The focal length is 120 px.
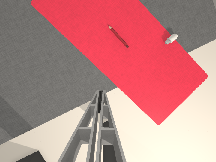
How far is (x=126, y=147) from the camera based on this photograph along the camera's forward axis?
1257 millimetres

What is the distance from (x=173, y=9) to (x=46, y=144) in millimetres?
1498

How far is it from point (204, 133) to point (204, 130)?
4.0 centimetres

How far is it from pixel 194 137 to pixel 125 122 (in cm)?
79.7

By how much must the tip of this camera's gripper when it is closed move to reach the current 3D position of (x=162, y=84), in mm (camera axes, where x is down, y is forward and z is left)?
(-5, 278, -212)

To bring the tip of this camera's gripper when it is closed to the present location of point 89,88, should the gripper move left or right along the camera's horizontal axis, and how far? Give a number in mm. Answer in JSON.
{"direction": "left", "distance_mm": 57}

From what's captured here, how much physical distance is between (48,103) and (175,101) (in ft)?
1.541

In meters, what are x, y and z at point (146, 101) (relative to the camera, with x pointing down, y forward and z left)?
(0.076, 0.434, -0.144)

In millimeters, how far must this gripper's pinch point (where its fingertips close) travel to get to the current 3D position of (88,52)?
287

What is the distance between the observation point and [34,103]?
0.417m

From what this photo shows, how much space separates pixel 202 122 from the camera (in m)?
1.265

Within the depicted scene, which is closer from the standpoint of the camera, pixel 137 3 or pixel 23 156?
pixel 137 3

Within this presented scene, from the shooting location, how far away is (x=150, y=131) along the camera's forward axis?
4.102 ft

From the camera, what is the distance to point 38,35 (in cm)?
39.4

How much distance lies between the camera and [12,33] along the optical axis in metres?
0.390

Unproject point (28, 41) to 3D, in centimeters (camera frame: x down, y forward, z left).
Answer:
(-13.4, 39.5, 27.0)

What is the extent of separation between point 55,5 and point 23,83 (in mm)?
289

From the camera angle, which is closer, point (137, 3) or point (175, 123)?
point (137, 3)

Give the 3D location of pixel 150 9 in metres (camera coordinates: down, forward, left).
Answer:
(-0.247, 0.401, -0.147)

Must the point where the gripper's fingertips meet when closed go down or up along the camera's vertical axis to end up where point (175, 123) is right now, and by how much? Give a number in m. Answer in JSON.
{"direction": "down", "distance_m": 0.447}

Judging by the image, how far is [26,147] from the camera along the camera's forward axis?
1.210m

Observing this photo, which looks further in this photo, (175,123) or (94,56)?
(175,123)

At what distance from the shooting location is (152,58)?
1.372ft

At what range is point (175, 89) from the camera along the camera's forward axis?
1.422ft

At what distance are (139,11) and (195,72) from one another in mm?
302
